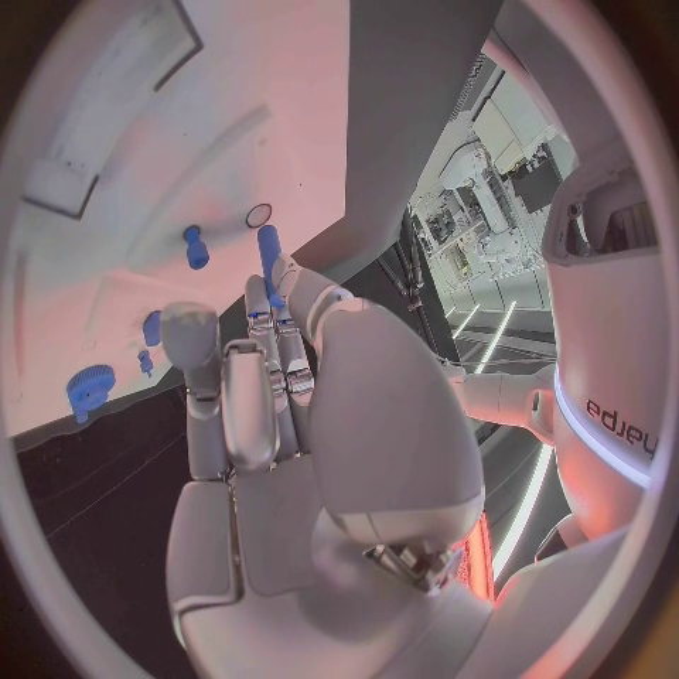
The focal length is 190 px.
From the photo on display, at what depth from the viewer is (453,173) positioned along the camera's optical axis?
1.60 metres

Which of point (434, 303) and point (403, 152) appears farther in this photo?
point (434, 303)

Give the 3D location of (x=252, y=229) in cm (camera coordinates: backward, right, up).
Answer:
(-13.7, -6.5, 7.1)

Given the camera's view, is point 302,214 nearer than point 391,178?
Yes

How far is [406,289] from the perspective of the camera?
2.103ft

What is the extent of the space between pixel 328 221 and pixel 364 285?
1.440ft

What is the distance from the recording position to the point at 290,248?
21.4 centimetres

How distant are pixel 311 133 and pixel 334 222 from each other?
134 mm

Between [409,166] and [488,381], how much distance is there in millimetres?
382

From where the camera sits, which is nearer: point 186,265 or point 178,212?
point 178,212

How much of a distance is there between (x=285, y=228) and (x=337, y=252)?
18.5 cm

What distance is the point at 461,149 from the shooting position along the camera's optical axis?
1331mm

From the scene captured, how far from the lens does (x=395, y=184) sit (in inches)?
8.86

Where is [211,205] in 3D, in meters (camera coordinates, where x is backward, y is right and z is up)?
(-0.092, -0.074, 0.065)

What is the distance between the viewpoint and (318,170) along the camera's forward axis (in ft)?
0.42

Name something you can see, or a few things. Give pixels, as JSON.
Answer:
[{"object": "blue peg", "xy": [268, 253]}]

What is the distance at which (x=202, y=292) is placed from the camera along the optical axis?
6.34 inches

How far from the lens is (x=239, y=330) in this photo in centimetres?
36.4
